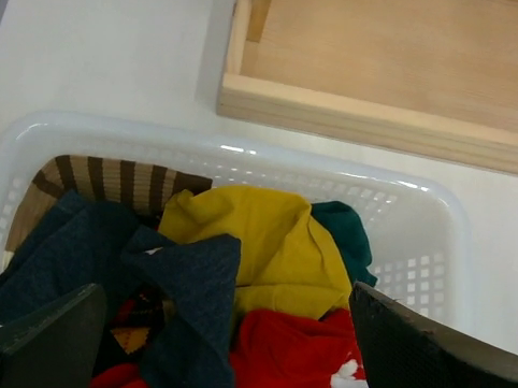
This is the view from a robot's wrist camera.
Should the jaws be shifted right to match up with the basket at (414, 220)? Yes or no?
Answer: yes
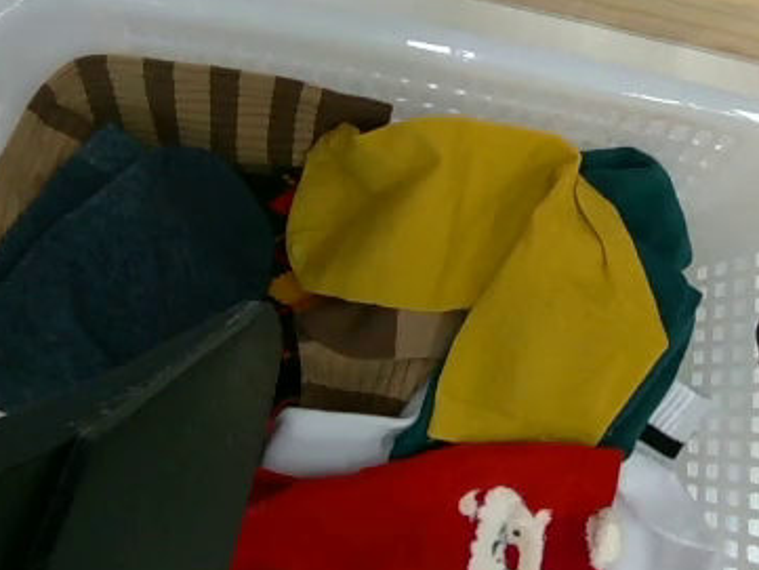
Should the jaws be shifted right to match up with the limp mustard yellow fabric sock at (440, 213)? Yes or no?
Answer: no
